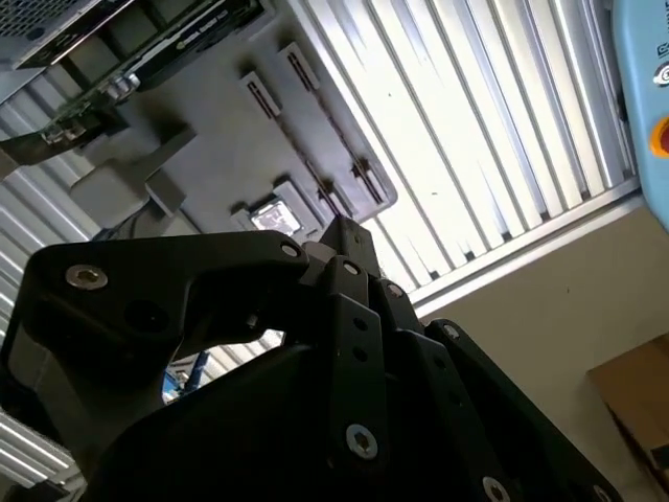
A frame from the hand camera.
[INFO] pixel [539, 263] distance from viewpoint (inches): 17.2
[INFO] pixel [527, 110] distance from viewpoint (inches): 13.6
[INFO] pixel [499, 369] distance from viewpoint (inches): 4.1
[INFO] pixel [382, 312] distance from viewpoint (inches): 4.4
